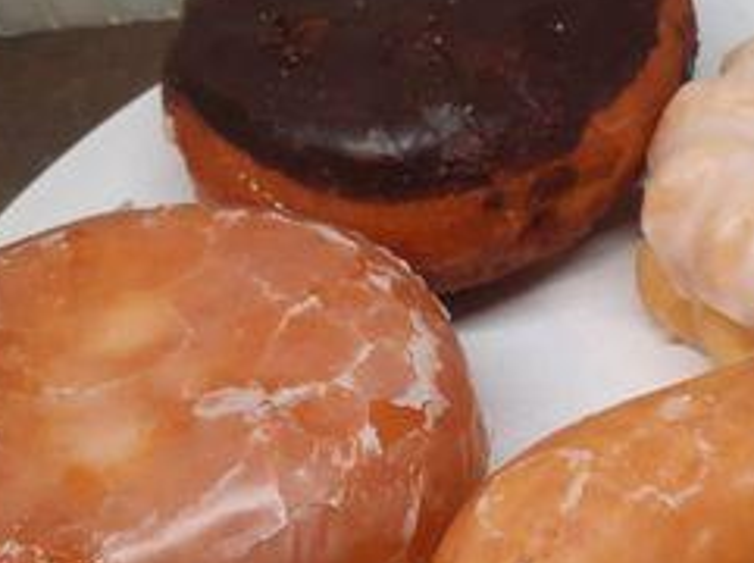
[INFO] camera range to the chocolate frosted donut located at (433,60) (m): 0.46
